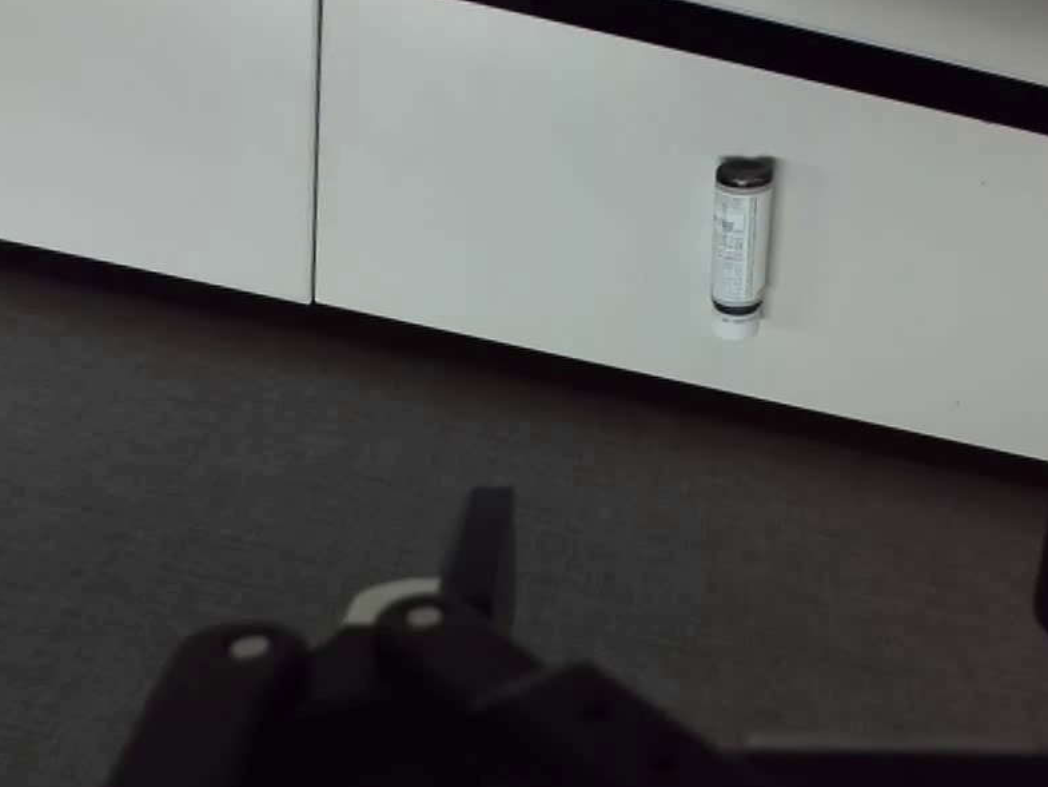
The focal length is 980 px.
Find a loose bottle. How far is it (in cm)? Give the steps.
Location: (741, 242)
Opposite edges: (734, 340), (746, 157)
Size in pixels = √((746 - 734)² + (340 - 157)²) = 183 px
Actual size ≈ 8.1 cm
Distance from the camera = focal length · actual size / size in pixels = 980 · 8.1 / 183 = 43.4 cm
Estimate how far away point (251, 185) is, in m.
0.445
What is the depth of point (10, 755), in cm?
32.9
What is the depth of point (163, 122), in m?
0.432
